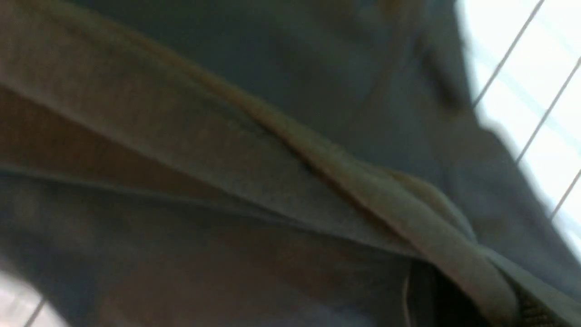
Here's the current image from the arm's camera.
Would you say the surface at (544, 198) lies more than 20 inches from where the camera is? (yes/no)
no

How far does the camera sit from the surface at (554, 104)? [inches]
about 10.1 inches

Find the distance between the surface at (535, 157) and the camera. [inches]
about 10.2 inches

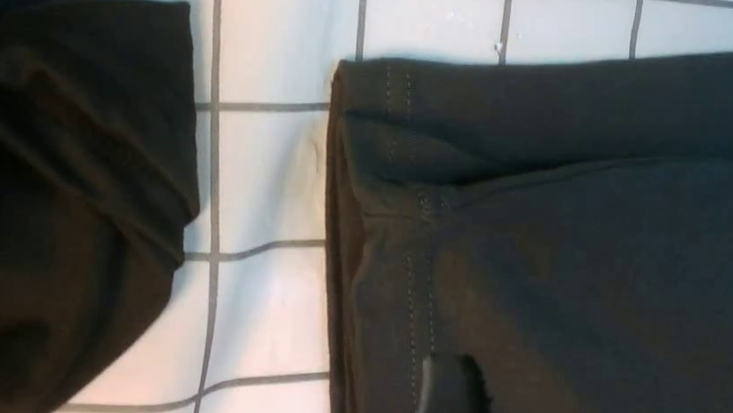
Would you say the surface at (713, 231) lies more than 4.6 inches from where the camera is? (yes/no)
yes

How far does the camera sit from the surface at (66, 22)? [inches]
about 7.0 inches

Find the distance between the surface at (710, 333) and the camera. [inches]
about 11.0 inches

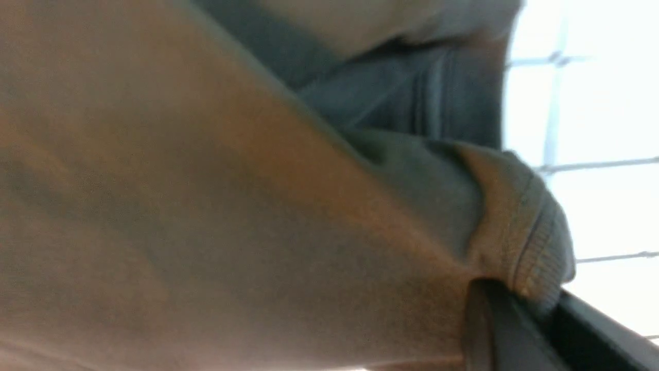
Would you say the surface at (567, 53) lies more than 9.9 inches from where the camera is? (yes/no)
no

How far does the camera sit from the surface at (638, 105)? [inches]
about 6.7 inches

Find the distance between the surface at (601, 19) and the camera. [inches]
about 6.3 inches

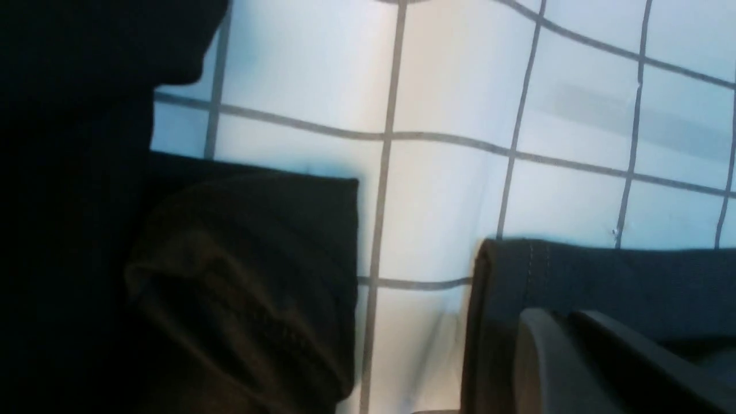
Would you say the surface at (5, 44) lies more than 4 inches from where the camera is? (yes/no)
no

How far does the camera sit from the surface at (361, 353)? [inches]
about 5.2 inches

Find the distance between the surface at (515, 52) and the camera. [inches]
about 5.9 inches

